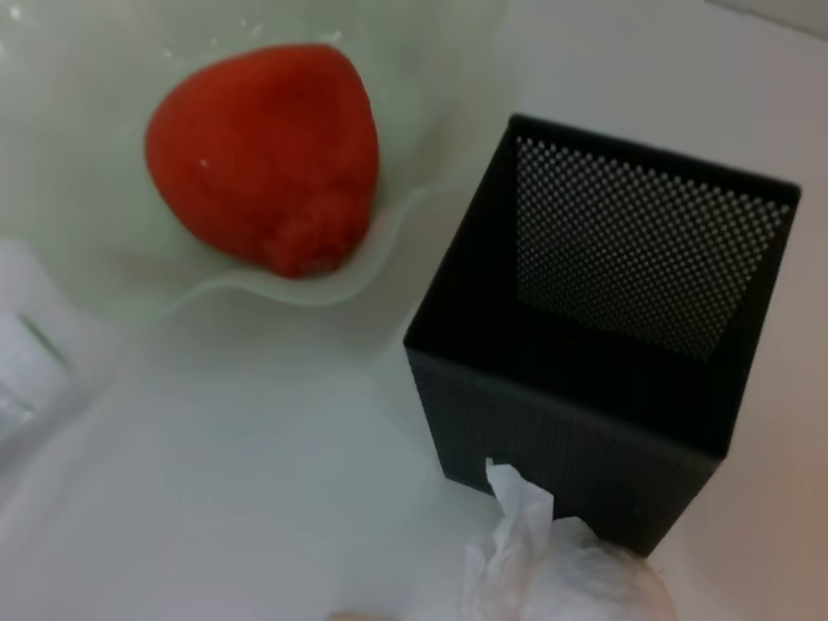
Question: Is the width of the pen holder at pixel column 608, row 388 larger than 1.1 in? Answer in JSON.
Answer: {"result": true}

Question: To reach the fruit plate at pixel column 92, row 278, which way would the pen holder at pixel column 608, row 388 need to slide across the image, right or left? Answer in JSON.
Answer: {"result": "left"}

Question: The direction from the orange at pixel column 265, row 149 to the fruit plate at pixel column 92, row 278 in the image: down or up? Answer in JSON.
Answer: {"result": "down"}

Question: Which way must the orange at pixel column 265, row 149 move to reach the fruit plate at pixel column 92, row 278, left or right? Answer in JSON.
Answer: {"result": "left"}

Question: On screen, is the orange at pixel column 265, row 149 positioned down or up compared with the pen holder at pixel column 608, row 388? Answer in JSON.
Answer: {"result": "up"}

